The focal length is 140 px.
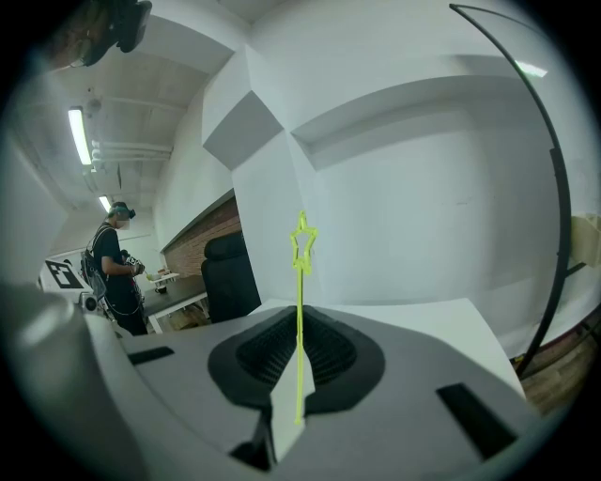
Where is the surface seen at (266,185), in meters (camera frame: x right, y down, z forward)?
(-0.150, -0.226, 0.589)

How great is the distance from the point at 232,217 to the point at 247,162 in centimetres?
57.5

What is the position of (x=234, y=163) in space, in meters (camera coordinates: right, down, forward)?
(-0.353, -0.392, 0.668)

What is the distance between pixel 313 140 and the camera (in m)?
0.61

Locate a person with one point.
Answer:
[118, 268]

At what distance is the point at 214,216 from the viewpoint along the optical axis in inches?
48.69

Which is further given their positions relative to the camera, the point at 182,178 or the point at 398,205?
the point at 182,178

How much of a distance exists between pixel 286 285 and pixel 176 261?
11.161 feet

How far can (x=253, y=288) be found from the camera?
0.83 metres

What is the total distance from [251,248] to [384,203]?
659mm

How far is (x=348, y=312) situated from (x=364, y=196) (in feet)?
1.49

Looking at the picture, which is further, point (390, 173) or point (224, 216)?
point (224, 216)

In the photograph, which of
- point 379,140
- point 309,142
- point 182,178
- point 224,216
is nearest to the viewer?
point 379,140

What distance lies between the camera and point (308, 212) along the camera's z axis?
0.53 meters

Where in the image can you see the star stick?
[300, 282]

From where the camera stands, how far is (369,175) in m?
0.53

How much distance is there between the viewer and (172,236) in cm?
191.1

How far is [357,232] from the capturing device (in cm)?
59.5

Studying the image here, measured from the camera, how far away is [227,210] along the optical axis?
3.608 ft
